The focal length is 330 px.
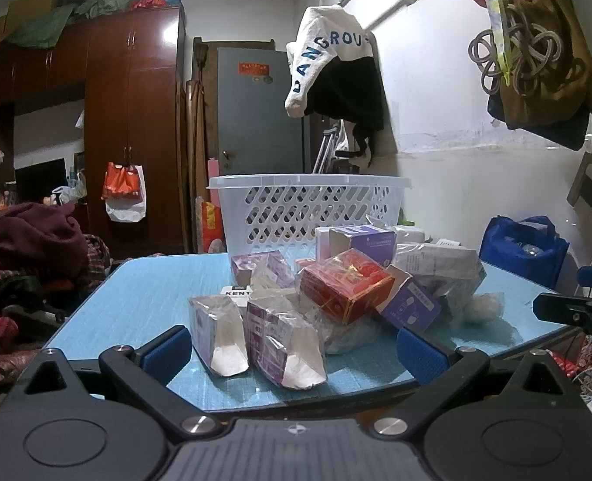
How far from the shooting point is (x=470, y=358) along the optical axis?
0.086m

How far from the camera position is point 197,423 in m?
0.059

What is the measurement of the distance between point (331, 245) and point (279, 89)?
272.3 centimetres

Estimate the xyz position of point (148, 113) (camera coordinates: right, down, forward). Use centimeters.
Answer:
(-112.1, -98.5, 216.0)

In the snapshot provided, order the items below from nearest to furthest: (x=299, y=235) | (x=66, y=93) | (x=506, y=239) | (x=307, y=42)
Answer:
(x=299, y=235), (x=506, y=239), (x=307, y=42), (x=66, y=93)

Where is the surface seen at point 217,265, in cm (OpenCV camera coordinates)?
(-11.6, 3.6, 46.6)

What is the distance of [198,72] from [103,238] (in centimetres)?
170.8

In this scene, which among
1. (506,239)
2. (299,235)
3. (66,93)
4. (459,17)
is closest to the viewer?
(299,235)

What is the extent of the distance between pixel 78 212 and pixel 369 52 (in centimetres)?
234.5

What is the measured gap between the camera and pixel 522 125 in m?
0.521

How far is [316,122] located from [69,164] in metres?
2.315

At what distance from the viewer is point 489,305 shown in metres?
0.261

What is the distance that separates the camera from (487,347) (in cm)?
22.7

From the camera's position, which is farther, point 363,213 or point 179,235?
point 179,235

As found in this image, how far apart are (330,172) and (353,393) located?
1.923m

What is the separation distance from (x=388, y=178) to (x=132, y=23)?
268.7cm

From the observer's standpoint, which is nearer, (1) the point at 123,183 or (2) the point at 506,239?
(2) the point at 506,239

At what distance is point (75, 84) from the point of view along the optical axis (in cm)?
196.8

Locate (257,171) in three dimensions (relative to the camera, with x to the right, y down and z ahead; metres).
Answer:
(-0.335, -0.607, 2.792)

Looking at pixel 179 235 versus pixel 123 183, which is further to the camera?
pixel 179 235

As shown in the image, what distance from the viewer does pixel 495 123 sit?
805 millimetres

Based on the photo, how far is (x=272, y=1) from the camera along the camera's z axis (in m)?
2.642

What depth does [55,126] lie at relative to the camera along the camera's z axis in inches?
91.10
